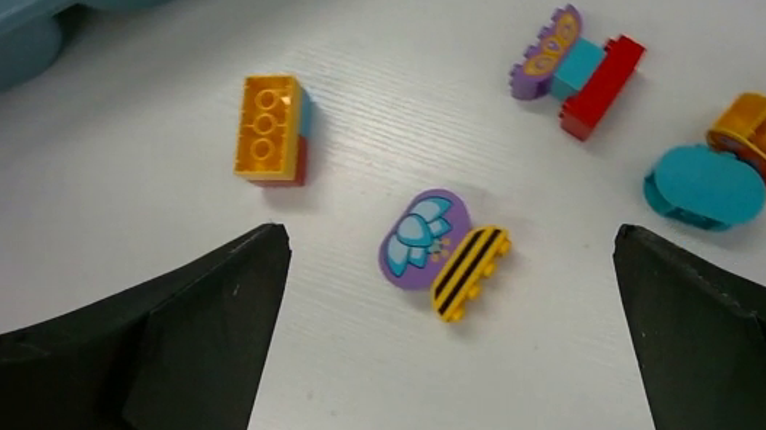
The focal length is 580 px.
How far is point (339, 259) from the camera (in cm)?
36.4
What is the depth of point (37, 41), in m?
0.380
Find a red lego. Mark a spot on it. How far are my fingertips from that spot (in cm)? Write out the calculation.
Where the fingertips would meet: pixel (448, 237), depth: about 14.9 cm
Red lego: pixel (585, 109), depth: about 34.5 cm
Ahead = object depth - fingertip depth = 34.5 - 14.9 = 19.6 cm
Right of the fingertips: about 8.2 cm
Down from the fingertips: about -5.0 cm
Distance = sqrt(ahead^2 + right^2 + down^2) = sqrt(19.6^2 + 8.2^2 + (-5.0)^2) = 21.8 cm
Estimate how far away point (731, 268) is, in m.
0.343
